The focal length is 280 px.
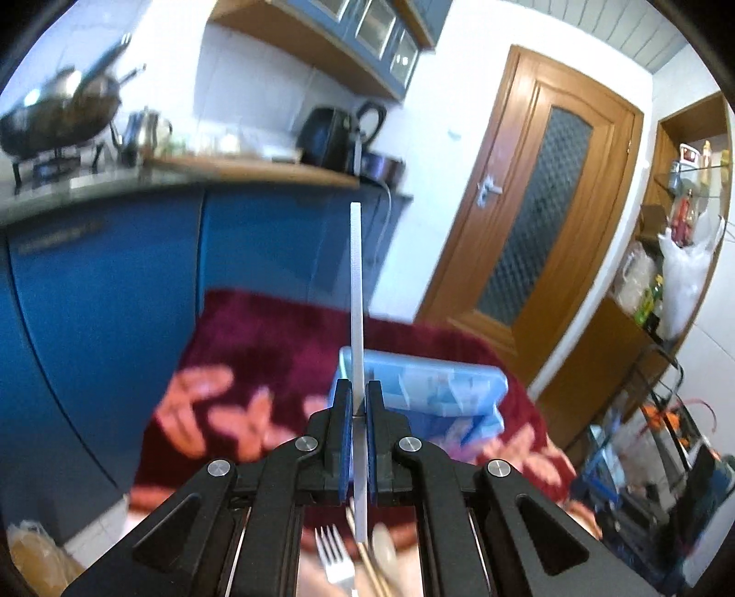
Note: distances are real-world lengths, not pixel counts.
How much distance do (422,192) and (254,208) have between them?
1.12 metres

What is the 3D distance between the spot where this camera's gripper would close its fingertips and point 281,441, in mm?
198

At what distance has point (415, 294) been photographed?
1666 mm

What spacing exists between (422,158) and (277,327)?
1.36 metres

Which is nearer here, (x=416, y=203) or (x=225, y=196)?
(x=225, y=196)

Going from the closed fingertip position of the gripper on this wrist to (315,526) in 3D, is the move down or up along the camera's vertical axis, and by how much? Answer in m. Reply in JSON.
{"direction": "down", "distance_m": 0.153}

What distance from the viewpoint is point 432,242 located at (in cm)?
151.4

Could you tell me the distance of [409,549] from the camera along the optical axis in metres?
0.20

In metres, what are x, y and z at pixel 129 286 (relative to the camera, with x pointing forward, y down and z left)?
(0.369, -0.048, 0.401)

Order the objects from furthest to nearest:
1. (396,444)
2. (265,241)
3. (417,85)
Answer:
(417,85)
(265,241)
(396,444)

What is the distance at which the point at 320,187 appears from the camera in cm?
75.4

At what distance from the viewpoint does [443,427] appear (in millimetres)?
225

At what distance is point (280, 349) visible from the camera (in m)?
0.40

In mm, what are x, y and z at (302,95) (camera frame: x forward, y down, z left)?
(1027, -1032, 275)

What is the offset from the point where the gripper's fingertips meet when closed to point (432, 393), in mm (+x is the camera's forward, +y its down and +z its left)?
(162, 51, -78)

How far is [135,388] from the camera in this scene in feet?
1.48

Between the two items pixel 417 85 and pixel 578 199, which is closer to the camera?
pixel 578 199

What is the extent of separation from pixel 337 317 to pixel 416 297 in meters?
1.21

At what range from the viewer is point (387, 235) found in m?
1.49

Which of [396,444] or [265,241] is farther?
[265,241]

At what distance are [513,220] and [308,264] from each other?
42.52 inches

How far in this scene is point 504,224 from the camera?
4.252 ft

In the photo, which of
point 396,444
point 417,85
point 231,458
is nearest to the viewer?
point 396,444

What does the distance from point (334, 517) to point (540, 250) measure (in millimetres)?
1529

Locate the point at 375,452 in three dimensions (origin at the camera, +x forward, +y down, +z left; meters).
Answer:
(0.078, 0.042, -0.004)

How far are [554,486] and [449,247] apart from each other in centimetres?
134.4

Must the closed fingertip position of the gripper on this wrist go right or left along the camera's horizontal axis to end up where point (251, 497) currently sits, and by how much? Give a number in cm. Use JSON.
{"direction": "left", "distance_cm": 3.1}
